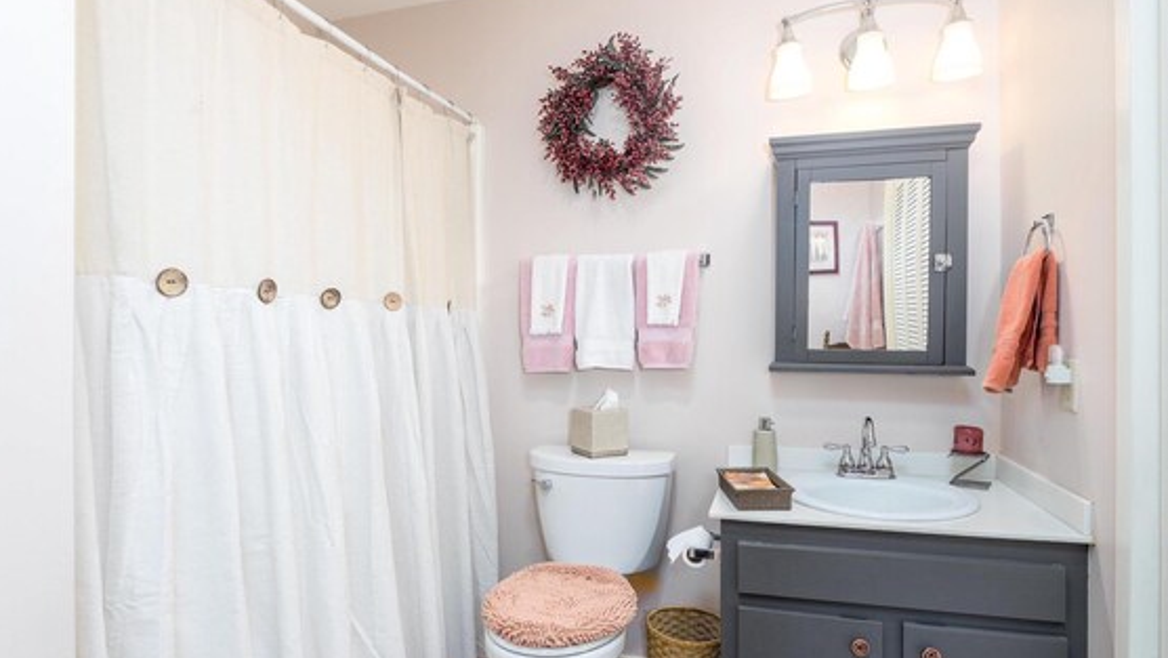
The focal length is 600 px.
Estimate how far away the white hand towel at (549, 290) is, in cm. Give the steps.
Opposite edges: (551, 254), (548, 335)
Real size ≈ 27.6 cm
Apparent size = sqrt((551 - 548)^2 + (335 - 254)^2) = 81 px
Distance from the camera = focal length * real size / apparent size = 600 * 27.6 / 81 = 204.4 cm
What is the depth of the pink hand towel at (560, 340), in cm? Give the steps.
Opposite edges: (547, 256), (547, 373)
Real size ≈ 40.4 cm
Apparent size = 373 - 256 = 117 px
Distance from the camera = focal length * real size / apparent size = 600 * 40.4 / 117 = 207.2 cm
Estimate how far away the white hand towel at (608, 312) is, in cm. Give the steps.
Opposite edges: (604, 255), (604, 369)
Real size ≈ 38.4 cm
Apparent size = 369 - 255 = 114 px
Distance from the camera = focal length * real size / apparent size = 600 * 38.4 / 114 = 202.1 cm
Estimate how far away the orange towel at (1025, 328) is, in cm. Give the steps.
Opposite edges: (1041, 247), (1009, 392)
Real size ≈ 35.1 cm
Apparent size = sqrt((1041 - 1009)^2 + (392 - 247)^2) = 148 px
Distance from the camera = focal length * real size / apparent size = 600 * 35.1 / 148 = 142.3 cm
